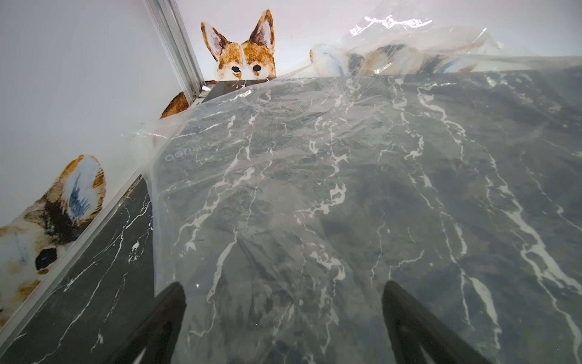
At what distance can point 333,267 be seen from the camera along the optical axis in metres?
0.165

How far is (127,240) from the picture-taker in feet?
0.673

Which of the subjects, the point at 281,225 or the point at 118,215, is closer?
the point at 281,225

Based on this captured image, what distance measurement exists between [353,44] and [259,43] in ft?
0.542

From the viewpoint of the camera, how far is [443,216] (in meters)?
0.183

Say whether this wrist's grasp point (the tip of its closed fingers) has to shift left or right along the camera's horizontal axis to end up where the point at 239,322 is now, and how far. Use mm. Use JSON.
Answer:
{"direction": "left", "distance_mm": 34}

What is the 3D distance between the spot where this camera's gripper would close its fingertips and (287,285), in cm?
7.1

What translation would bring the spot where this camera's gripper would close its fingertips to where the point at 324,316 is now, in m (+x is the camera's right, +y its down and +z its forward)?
(0.027, 0.042, 0.050)

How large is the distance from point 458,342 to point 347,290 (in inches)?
3.89

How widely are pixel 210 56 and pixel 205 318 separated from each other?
40.6 cm

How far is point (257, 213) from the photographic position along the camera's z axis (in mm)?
203

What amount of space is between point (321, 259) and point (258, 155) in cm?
14.0

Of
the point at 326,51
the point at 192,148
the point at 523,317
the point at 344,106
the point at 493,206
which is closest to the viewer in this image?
the point at 523,317

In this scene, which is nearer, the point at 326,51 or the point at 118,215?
the point at 118,215

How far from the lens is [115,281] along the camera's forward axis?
0.179 meters

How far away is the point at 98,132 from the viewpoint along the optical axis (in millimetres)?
317

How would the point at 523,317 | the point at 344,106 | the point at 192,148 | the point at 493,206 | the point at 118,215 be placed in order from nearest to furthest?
1. the point at 523,317
2. the point at 493,206
3. the point at 118,215
4. the point at 192,148
5. the point at 344,106

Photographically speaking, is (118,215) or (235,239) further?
(118,215)

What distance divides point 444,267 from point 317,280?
9.8cm

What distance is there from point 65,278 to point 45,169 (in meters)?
0.155

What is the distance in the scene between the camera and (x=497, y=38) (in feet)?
1.045

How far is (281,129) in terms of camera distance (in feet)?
0.945

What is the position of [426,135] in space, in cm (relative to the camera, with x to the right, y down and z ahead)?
(17.3, -5.0, 25.1)

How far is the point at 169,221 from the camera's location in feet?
0.676

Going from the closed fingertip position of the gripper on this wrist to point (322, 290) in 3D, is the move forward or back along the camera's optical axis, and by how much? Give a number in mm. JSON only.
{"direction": "forward", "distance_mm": 61}

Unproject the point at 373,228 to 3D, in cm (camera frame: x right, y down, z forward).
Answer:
(7.9, 4.2, 18.3)

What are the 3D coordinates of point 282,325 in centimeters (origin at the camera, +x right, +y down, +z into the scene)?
(-0.2, 9.8, 14.4)
